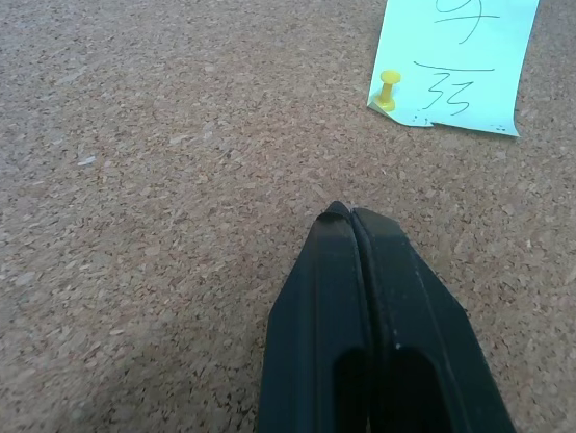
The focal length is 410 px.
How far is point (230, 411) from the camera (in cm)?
7.9
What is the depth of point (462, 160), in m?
0.126
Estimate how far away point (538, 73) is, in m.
0.159
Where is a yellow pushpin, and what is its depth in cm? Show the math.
Location: (390, 76)
Edge pixels: (383, 110), (392, 70)
Apparent size = sqrt((392 - 383)^2 + (110 - 70)^2) = 41 px
Actual size ≈ 1.3 cm
Distance = focal length * actual size / apparent size = 410 * 1.3 / 41 = 13.0 cm
